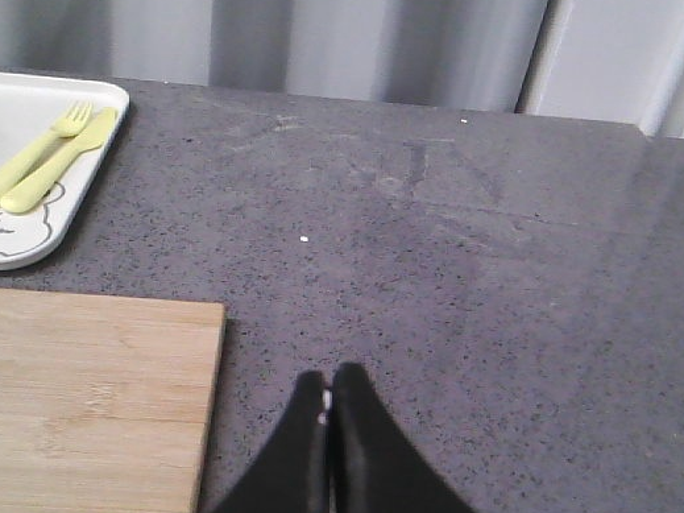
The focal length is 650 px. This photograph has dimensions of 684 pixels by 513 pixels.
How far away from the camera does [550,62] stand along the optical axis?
65.0cm

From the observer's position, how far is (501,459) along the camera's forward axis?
33.8cm

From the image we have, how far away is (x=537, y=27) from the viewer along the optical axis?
639 millimetres

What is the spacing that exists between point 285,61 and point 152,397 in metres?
0.443

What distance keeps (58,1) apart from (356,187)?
36.3 centimetres

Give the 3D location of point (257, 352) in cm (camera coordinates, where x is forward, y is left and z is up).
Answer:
(37.3, 4.9, -5.5)

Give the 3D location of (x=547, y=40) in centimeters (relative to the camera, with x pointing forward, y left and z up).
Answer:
(64.7, -20.3, 21.4)

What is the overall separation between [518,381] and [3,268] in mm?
315

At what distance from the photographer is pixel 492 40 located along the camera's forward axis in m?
0.650

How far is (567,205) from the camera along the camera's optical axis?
1.791 ft

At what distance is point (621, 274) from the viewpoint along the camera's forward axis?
18.77 inches

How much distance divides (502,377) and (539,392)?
2.1cm

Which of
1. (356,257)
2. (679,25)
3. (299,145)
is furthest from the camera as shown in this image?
(679,25)

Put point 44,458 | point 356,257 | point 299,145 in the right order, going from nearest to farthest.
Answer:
point 44,458 → point 356,257 → point 299,145

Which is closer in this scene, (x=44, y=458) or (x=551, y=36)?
(x=44, y=458)

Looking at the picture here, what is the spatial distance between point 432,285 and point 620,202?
8.70 inches

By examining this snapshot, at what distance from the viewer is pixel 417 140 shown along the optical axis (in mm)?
608

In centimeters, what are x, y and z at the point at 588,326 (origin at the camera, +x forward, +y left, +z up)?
(42.7, -15.9, -4.5)

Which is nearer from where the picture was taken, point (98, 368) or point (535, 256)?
point (98, 368)

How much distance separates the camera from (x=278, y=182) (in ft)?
1.708

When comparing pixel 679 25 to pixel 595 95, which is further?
pixel 595 95

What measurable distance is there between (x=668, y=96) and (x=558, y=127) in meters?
0.109

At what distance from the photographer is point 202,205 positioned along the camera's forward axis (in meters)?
0.483
